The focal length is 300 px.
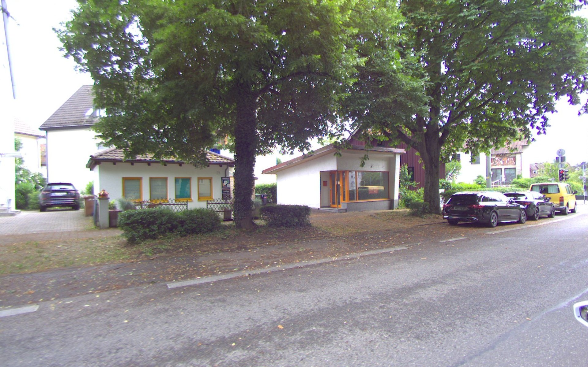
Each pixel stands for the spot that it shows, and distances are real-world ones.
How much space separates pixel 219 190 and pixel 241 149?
8.02 meters

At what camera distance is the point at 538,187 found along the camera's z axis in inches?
750

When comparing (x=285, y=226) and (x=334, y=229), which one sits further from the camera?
(x=334, y=229)

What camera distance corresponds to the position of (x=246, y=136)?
9.01m

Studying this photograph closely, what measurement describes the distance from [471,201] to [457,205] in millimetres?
595

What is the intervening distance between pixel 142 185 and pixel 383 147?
14558 millimetres

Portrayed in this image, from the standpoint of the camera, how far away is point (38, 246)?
7.23 m

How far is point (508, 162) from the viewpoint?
54174mm

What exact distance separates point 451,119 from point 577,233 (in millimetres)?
6834

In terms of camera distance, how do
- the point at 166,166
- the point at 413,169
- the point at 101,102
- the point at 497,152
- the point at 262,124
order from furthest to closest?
the point at 497,152 → the point at 413,169 → the point at 166,166 → the point at 262,124 → the point at 101,102

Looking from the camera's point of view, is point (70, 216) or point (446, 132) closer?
point (70, 216)

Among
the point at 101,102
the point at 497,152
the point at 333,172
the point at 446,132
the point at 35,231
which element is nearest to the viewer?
the point at 101,102

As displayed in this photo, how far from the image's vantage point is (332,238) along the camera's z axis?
8829 mm

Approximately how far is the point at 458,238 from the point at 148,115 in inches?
385

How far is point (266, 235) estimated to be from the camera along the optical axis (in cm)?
878

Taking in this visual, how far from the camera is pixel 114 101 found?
321 inches

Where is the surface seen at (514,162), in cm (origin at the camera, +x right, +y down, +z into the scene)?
(3850, -400, 5322)

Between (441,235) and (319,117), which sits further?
(441,235)

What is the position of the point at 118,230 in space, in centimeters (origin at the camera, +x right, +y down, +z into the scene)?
(-556, 136, 945)

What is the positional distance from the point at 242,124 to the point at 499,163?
60.1 m

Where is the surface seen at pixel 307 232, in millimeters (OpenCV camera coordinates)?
(366, 1443, 9586)

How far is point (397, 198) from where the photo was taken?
24.7 m

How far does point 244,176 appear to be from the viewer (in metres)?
9.14
